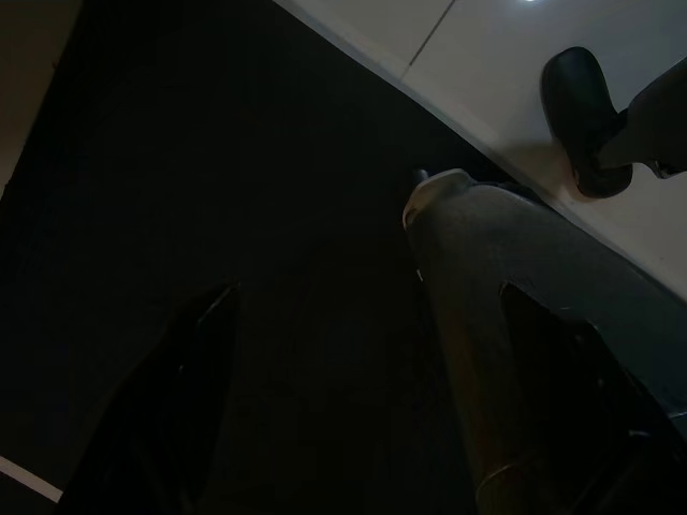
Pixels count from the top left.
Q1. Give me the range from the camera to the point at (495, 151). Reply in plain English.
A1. Close to 556 millimeters.

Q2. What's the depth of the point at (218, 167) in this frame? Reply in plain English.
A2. That's 560 millimeters.

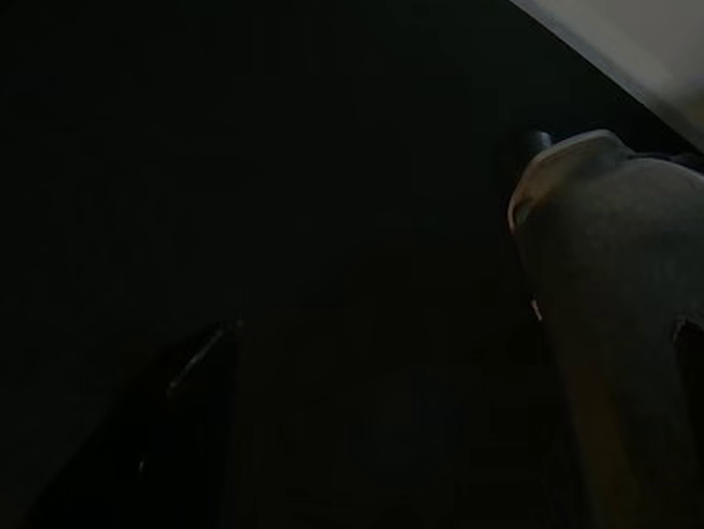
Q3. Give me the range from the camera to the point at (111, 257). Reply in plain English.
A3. Close to 616 millimeters.

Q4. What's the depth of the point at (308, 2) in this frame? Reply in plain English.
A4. That's 553 millimeters.

